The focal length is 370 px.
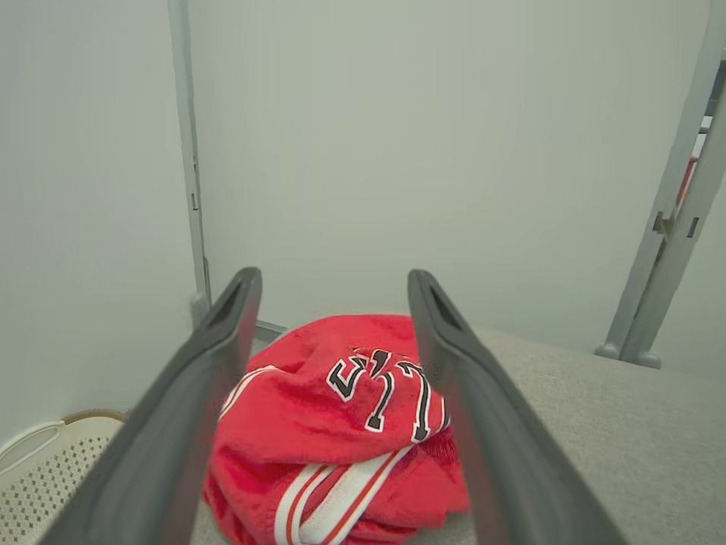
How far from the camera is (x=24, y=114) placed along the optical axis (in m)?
0.407

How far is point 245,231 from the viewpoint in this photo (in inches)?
36.40

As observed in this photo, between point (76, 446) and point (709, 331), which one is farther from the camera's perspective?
point (709, 331)

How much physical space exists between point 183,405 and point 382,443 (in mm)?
185

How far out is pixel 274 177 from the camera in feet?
2.765

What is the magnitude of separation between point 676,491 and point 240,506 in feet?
1.023

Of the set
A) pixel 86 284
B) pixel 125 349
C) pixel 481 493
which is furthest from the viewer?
pixel 125 349

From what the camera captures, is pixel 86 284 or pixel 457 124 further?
pixel 457 124

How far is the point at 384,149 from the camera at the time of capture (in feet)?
2.453

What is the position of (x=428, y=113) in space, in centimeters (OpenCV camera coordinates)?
(12.3, -30.0, 70.0)

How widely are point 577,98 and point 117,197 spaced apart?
772mm

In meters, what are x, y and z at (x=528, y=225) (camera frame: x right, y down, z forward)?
(0.308, -0.088, 0.721)

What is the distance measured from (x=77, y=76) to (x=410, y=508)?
631 millimetres

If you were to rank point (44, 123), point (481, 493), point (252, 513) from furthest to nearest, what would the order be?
point (44, 123) > point (252, 513) > point (481, 493)

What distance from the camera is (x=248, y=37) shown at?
745 mm

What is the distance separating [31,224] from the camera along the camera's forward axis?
1.473 ft

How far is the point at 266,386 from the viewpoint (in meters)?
0.264

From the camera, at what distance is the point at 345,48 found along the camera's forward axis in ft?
2.298

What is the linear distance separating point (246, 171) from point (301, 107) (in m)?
0.208

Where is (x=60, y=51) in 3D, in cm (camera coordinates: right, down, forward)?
(-39.7, -29.2, 42.4)

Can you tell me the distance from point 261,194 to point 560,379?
2.342 ft

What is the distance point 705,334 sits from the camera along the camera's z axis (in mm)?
698
